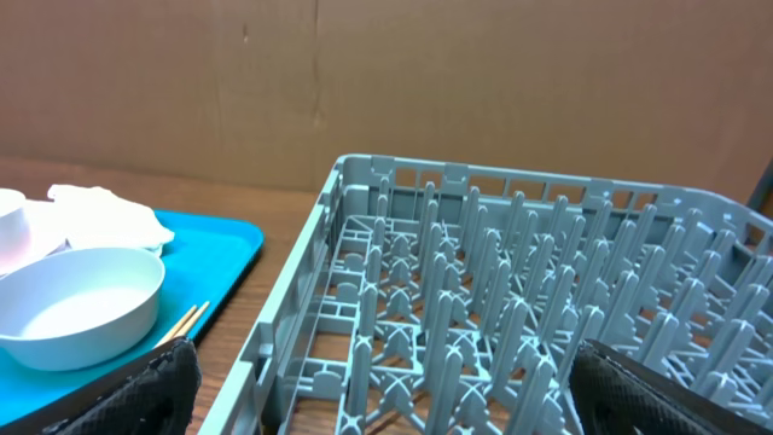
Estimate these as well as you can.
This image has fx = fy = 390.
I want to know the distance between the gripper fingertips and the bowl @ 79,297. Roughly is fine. approx 369 mm
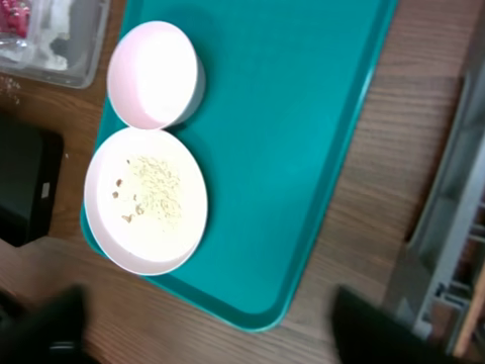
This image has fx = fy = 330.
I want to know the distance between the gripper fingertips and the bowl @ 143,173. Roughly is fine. approx 337 mm
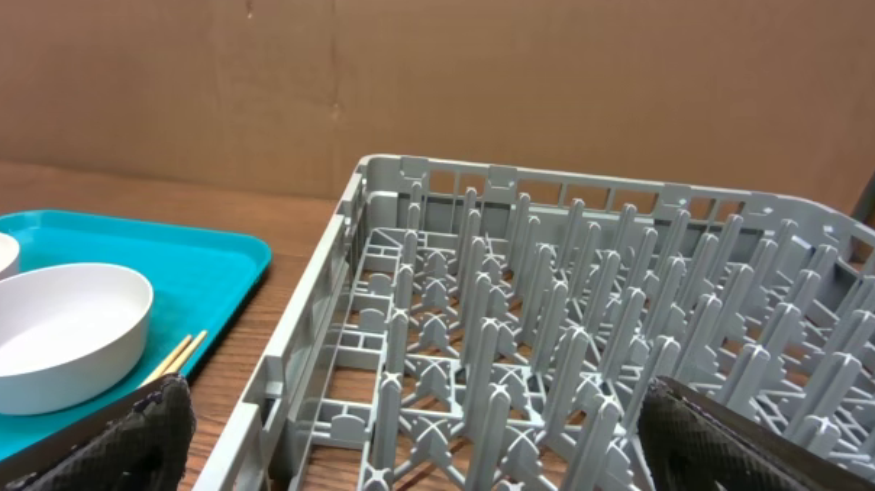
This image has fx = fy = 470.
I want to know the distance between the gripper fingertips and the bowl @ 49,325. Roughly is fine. approx 370 mm
